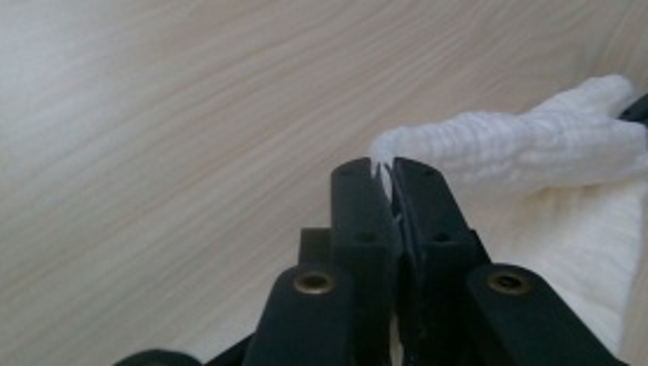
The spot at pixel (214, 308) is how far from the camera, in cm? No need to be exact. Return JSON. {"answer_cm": 19}
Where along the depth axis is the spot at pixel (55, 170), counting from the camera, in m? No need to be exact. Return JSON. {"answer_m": 0.21}
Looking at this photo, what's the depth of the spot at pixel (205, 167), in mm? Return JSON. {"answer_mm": 227}
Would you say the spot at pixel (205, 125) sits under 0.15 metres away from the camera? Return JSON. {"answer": false}
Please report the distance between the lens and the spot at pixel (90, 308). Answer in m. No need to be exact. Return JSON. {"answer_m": 0.18}
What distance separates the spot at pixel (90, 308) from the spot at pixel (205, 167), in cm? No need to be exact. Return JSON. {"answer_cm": 8}
